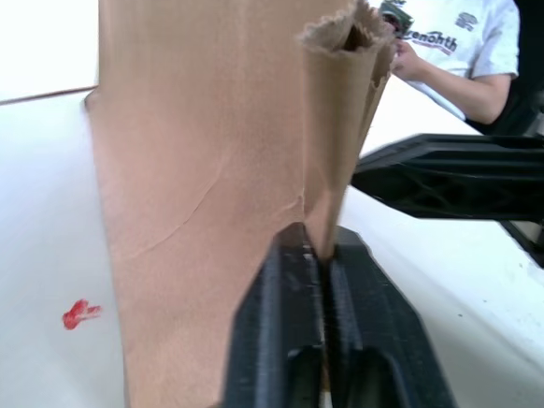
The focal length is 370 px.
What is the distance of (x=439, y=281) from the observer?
25.2 centimetres

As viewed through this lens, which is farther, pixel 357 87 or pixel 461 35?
pixel 461 35

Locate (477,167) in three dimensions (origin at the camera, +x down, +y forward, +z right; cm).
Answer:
(-1.3, 12.8, 7.1)

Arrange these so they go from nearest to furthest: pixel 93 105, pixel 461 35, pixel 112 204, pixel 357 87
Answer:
1. pixel 357 87
2. pixel 112 204
3. pixel 93 105
4. pixel 461 35

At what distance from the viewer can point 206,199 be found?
146 millimetres

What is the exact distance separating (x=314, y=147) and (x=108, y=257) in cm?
12.4

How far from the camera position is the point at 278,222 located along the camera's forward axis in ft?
0.358

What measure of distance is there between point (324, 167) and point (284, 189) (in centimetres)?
4.0

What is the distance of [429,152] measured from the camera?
131mm

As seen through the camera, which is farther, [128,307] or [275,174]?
[128,307]

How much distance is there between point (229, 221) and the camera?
12.7 cm

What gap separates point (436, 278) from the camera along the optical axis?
25.3 cm

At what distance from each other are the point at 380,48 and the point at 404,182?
80 mm

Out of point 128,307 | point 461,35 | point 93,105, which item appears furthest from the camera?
point 461,35

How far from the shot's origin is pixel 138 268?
16.0 centimetres

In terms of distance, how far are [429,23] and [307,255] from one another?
3.449 feet

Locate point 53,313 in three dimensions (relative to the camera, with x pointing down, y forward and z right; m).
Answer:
(0.043, 0.143, -0.085)

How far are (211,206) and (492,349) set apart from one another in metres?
0.202

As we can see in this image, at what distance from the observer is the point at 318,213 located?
77mm

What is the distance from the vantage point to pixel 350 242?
0.249ft

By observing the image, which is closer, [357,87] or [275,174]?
[357,87]

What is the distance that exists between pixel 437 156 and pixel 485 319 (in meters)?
0.171

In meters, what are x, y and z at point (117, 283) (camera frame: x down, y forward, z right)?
(0.034, 0.157, -0.066)
